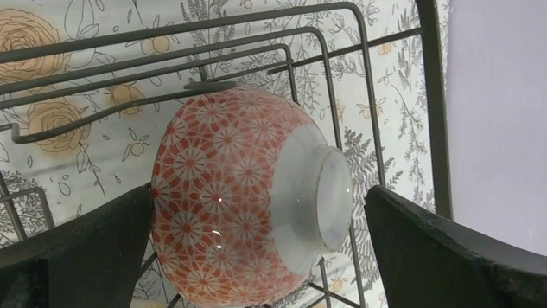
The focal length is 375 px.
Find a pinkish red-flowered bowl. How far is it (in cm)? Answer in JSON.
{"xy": [245, 196], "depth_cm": 14.4}
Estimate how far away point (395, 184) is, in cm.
35.5
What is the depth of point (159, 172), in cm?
15.1
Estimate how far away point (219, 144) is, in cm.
15.0
